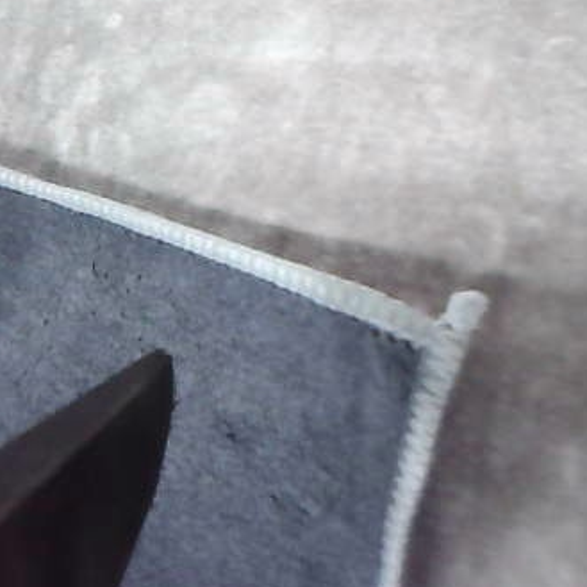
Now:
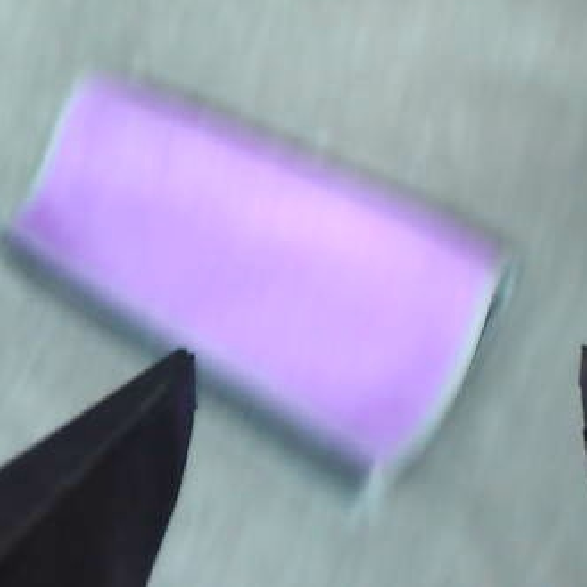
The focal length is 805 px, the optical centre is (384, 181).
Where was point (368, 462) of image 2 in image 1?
out of view
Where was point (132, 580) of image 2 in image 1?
on the gripper
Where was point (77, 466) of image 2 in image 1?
on the gripper
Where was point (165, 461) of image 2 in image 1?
on the gripper
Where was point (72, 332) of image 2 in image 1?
out of view
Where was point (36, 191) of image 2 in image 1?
out of view
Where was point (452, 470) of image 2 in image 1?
out of view
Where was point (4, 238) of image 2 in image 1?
out of view
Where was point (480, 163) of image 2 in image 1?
out of view
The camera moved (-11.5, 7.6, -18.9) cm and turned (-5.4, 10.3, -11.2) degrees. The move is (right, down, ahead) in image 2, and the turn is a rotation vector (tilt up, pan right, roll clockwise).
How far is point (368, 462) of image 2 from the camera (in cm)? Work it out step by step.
In image 1: out of view, so can't triangulate
Depth by eye ~ 32.7 cm
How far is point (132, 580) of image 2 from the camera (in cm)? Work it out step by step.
In image 1: it moves with the camera, so can't triangulate
Depth by eye ~ 10.0 cm
